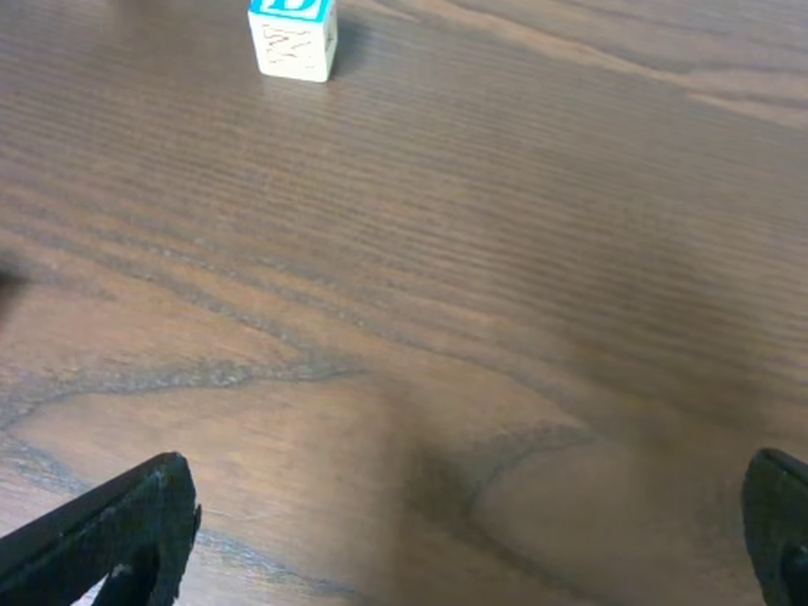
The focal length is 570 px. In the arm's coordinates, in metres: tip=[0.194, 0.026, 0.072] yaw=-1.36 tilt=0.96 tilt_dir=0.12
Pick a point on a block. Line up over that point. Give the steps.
Block: at (294, 9)
Spot straight below the gripper: (424, 550)
Error right in the picture ~ -0.063 m
Error up in the picture ~ 0.190 m
Picture right, in the arm's axes = (cos(yaw), sin(yaw)) = (cos(-1.36), sin(-1.36)) = (0.209, -0.978)
Picture up, in the arm's axes = (-sin(yaw), cos(yaw)) = (0.978, 0.209)
Move = error right * picture right + error up * picture up = -0.063 * (0.209, -0.978) + 0.190 * (0.978, 0.209) = (0.173, 0.101) m
Goal = tip + move = (0.194, 0.026) + (0.173, 0.101) = (0.367, 0.127) m
Length of the move = sqrt(0.173**2 + 0.101**2) = 0.200 m
Already lined up (within 0.02 m)? 0.200 >= 0.02, so no
